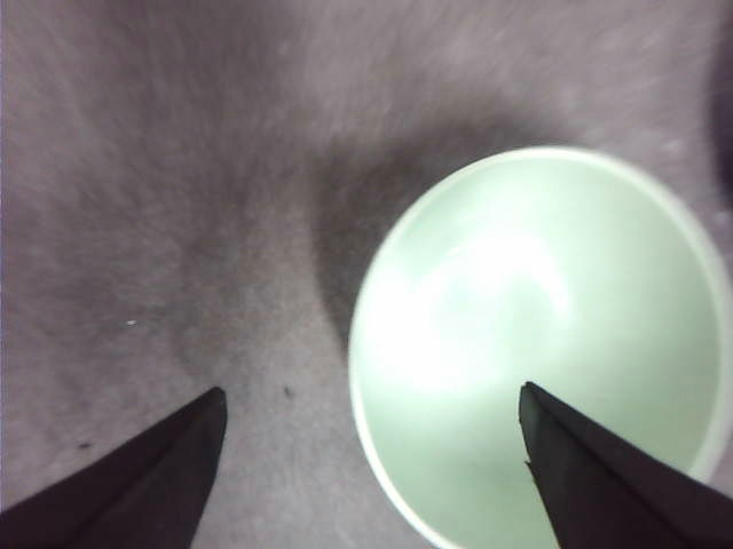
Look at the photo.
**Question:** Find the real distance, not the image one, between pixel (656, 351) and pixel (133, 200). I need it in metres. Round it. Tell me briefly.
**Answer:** The distance separating pixel (656, 351) and pixel (133, 200) is roughly 0.20 m.

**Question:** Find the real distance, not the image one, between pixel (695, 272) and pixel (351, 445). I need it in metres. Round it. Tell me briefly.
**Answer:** The distance separating pixel (695, 272) and pixel (351, 445) is roughly 0.14 m.

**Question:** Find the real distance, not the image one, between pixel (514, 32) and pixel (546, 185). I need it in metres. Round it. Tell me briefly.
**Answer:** The distance separating pixel (514, 32) and pixel (546, 185) is roughly 0.08 m.

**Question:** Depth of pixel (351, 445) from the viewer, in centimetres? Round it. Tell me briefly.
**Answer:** Pixel (351, 445) has a depth from the camera of 21 cm.

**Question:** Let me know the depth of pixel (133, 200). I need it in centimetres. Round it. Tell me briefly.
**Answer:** The distance between the lens and pixel (133, 200) is 19 cm.

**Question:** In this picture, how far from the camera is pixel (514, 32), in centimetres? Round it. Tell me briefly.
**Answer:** The estimated depth of pixel (514, 32) from the camera is 22 cm.

